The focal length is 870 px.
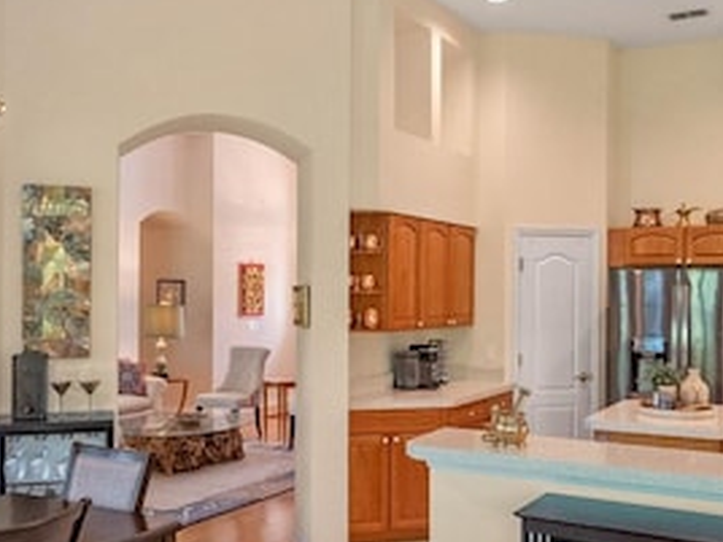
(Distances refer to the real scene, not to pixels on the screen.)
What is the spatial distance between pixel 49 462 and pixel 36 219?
132 cm

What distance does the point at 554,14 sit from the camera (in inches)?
262

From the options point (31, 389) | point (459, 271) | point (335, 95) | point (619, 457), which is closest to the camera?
point (619, 457)

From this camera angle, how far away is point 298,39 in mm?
5342

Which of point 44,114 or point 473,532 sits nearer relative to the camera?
point 473,532

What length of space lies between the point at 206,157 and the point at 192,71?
6336 mm

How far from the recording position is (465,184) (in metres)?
6.91

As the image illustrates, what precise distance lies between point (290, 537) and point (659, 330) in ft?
10.9

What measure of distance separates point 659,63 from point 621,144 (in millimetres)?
725

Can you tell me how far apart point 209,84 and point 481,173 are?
2691 millimetres

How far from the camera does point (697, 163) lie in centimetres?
729

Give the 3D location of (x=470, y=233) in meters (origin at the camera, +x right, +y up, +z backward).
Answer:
(0.87, 0.29, -6.96)

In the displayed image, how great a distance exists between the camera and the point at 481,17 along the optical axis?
22.2ft

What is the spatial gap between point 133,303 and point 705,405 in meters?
7.73

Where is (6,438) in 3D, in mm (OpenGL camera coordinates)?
(-1853, -878, -4494)

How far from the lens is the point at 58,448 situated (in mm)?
4541

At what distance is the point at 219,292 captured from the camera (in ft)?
37.2

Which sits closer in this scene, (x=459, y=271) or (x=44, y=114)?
(x=44, y=114)

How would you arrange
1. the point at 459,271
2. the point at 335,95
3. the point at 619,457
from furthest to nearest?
the point at 459,271 → the point at 335,95 → the point at 619,457

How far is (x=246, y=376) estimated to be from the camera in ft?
33.7

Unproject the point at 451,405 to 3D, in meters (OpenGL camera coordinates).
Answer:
(0.59, -0.89, -5.69)

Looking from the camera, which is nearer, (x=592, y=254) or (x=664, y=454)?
(x=664, y=454)

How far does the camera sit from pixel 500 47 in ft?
23.4
